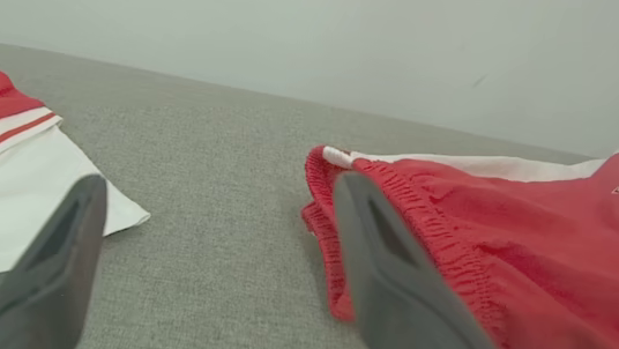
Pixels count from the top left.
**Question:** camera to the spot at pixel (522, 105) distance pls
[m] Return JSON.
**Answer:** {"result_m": 0.703}

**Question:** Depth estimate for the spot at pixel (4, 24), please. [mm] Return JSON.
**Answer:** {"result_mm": 592}

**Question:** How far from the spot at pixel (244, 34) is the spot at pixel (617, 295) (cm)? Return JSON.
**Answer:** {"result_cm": 46.3}

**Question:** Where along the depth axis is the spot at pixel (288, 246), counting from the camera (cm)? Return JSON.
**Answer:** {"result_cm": 30.2}

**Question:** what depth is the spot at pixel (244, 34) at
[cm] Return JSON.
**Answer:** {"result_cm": 62.8}

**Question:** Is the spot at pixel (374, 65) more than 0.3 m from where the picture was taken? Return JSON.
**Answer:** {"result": true}

